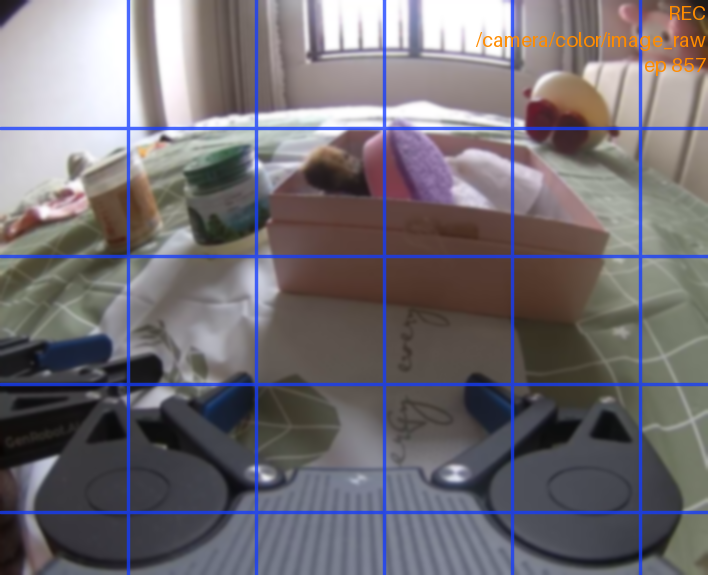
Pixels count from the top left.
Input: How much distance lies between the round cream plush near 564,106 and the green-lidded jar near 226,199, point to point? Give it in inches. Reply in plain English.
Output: My estimate is 29.5 inches.
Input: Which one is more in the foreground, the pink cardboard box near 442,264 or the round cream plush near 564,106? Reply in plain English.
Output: Looks like the pink cardboard box.
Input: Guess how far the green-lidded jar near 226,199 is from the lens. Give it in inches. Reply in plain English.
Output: Its depth is about 9.2 inches.
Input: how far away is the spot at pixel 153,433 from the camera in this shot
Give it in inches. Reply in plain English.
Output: About 2.8 inches.
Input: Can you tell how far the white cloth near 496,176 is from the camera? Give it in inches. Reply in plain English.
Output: Roughly 9.5 inches from the viewpoint.
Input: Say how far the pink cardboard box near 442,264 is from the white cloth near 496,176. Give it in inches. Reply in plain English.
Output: Estimated: 5.0 inches.
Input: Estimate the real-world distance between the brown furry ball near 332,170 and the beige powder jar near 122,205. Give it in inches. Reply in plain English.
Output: I'd say 9.1 inches.
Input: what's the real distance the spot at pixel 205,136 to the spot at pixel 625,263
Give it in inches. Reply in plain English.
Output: Around 39.7 inches.
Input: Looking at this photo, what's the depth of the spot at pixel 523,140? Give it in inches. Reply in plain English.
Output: That's 24.7 inches.
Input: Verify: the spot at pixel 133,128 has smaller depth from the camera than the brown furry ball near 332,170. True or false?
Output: false
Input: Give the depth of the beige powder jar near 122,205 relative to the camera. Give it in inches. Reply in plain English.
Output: About 10.2 inches from the camera.
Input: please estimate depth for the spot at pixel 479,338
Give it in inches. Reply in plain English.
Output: Looks like 6.8 inches.
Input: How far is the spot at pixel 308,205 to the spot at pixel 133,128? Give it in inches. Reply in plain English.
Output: The distance is about 70.6 inches.
